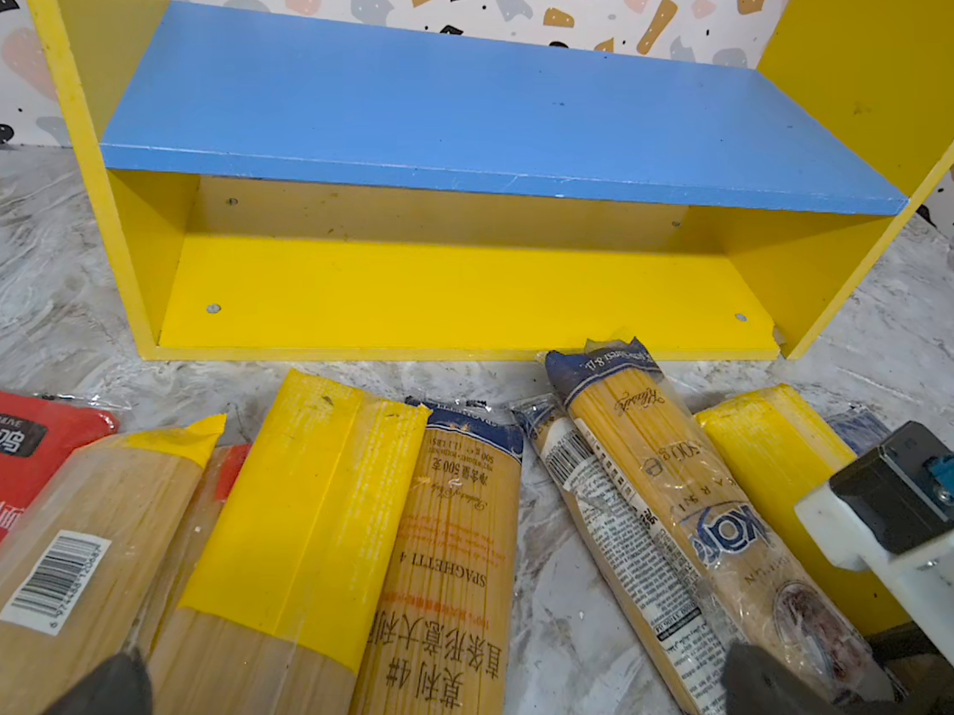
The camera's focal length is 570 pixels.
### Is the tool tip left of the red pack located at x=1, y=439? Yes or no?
no

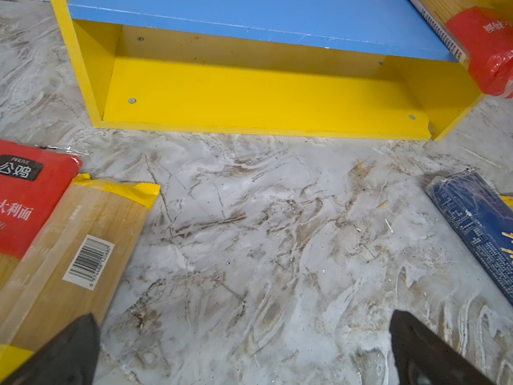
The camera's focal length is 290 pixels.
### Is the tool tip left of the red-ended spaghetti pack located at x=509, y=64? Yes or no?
yes

